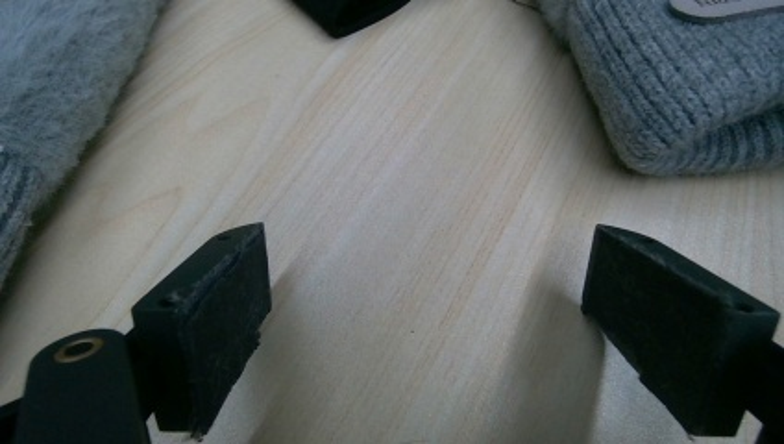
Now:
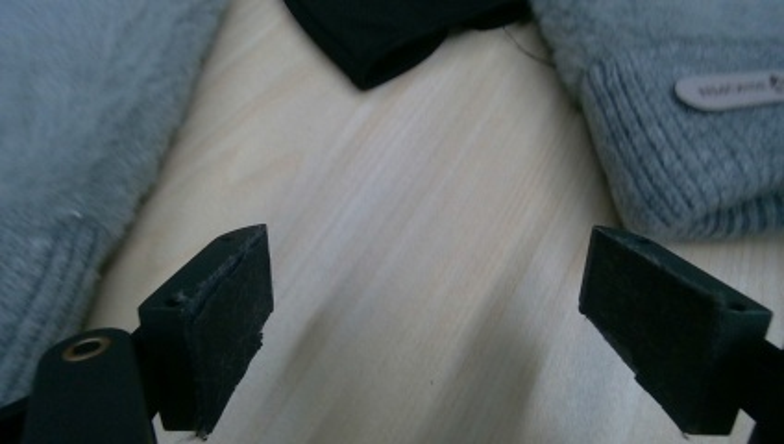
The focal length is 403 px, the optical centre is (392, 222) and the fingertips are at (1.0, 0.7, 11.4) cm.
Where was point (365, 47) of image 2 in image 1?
out of view
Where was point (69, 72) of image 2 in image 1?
out of view
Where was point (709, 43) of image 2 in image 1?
out of view
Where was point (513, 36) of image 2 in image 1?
out of view
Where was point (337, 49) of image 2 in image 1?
out of view
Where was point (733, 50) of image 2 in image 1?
out of view
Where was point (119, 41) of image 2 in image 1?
out of view
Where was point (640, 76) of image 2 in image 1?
out of view
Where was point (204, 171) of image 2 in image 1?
[160, 120]
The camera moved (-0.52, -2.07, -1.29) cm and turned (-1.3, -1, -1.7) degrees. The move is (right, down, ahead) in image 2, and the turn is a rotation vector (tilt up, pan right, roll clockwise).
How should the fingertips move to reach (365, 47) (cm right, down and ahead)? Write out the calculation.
Same point in image 1: out of view, so can't triangulate
Estimated depth ≈ 16.0 cm
Right of the camera = (x - centre x) · depth / focal length = (365 - 392) · 16.0 / 403 = -1.1 cm
Down from the camera = (y - centre y) · depth / focal length = (47 - 222) · 16.0 / 403 = -6.9 cm
Offset = (right, down, depth) - fingertips = (-1.1, -6.9, 16.0) - (1.0, 0.7, 11.4) = (-2.1, -7.6, 4.6) cm
Between the fingers? no
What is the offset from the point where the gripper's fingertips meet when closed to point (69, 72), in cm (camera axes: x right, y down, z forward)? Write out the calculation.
Same point in image 1: out of view, so can't triangulate
Estimated depth ≈ 12.1 cm
Right of the camera = (x - centre x) · depth / focal length = (69 - 392) · 12.1 / 403 = -9.7 cm
Down from the camera = (y - centre y) · depth / focal length = (72 - 222) · 12.1 / 403 = -4.5 cm
Offset = (right, down, depth) - fingertips = (-9.7, -4.5, 12.1) - (1.0, 0.7, 11.4) = (-10.7, -5.2, 0.7) cm
Between the fingers? no
